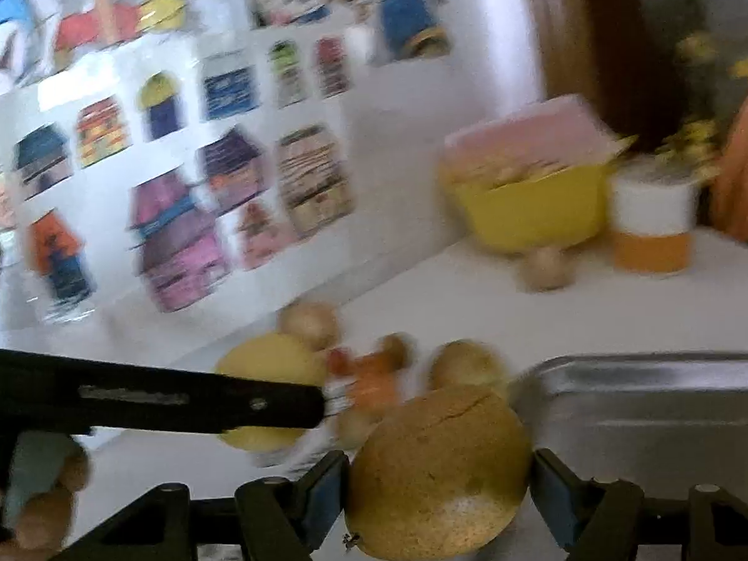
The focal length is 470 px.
Measured in real life, the narrower of the white-and-orange cup and the large yellow-brown pear-like fruit at x=439, y=479 is the large yellow-brown pear-like fruit.
Horizontally in the image, the large yellow-brown pear-like fruit at x=439, y=479 is, relative to the white-and-orange cup, to the left.
Pushing the large yellow-brown pear-like fruit at x=439, y=479 to the yellow bowl at x=561, y=208 moves it, in depth from the camera, farther
toward the white-and-orange cup, the camera-relative depth direction for the large yellow-brown pear-like fruit at x=439, y=479: farther
Pushing the large yellow-brown pear-like fruit at x=439, y=479 to the metal tray at x=669, y=423 moves it, in depth from the camera, farther
Sliding the yellow bowl at x=561, y=208 over to the metal tray at x=669, y=423 would move it in the image in this vertical direction: down.
Toward the metal tray at x=669, y=423, the white-and-orange cup must move in the image in this vertical direction: down.
If the robot picked up the yellow bowl at x=561, y=208, it would carry it to the large yellow-brown pear-like fruit at x=439, y=479 by moving it to the left in the frame.
